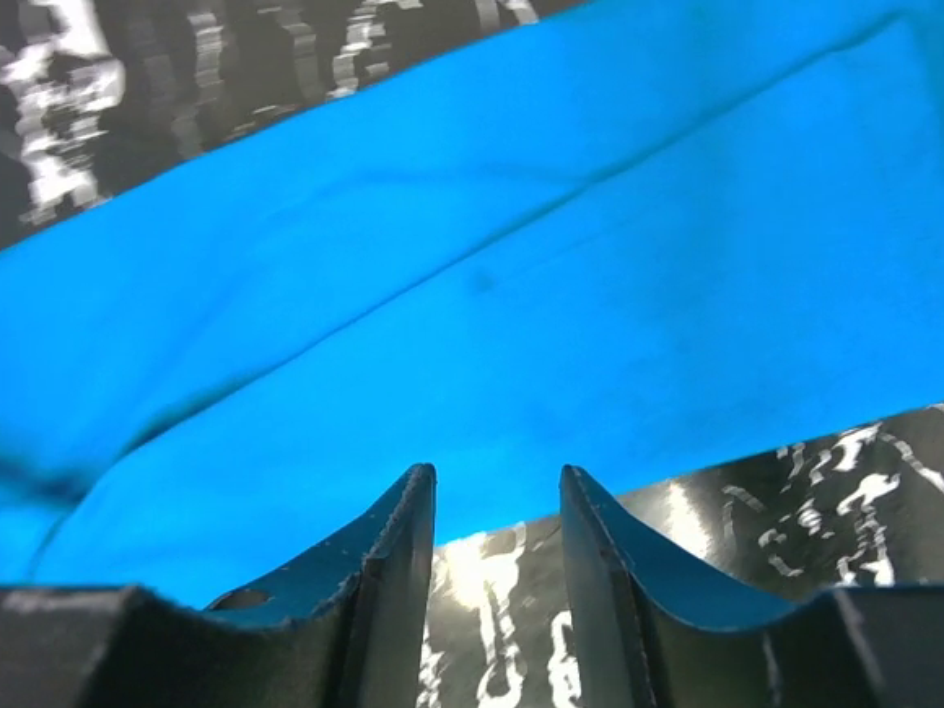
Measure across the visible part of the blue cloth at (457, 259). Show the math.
True size ≈ 18.7 cm
Endpoints: (405, 75), (531, 516)
Size in pixels = sqrt((531 - 405)^2 + (516 - 75)^2) = 459 px
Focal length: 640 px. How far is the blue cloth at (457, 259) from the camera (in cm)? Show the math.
Distance = focal length * true size / size in pixels = 640 * 18.7 / 459 = 26.1 cm
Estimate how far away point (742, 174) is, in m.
0.23
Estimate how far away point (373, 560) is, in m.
0.09
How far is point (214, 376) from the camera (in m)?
0.30
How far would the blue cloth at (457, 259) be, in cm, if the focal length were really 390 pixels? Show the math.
Distance = focal length * true size / size in pixels = 390 * 18.7 / 459 = 15.9 cm
